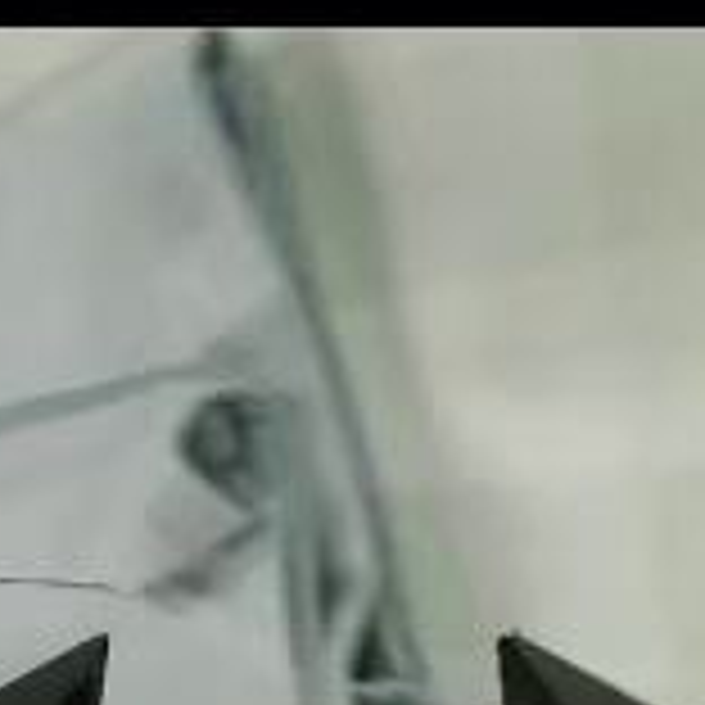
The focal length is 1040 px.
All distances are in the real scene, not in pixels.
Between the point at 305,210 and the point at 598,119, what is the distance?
0.06 metres

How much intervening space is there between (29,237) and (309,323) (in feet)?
0.26

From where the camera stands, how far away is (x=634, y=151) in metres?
0.17

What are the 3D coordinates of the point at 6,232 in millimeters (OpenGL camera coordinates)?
(-83, 29, -249)

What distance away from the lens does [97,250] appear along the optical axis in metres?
0.24

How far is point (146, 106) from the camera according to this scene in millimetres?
215

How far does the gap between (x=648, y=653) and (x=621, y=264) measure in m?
0.07

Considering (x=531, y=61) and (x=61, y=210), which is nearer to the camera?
(x=531, y=61)

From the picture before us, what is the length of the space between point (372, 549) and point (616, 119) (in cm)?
10.1

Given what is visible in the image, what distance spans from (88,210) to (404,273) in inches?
3.11

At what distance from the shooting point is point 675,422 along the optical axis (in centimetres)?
18.0

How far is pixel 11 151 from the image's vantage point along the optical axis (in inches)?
9.46

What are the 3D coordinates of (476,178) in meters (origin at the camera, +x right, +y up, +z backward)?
(0.021, 0.030, -0.185)

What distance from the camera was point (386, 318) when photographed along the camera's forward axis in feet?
0.67

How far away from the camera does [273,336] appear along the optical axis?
0.717 feet

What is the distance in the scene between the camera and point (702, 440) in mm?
178

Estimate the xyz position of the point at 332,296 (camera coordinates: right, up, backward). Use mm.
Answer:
(-4, 11, -208)

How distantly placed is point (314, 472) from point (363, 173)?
0.216 ft

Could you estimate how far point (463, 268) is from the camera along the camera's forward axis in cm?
19.1

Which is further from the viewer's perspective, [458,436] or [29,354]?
[29,354]
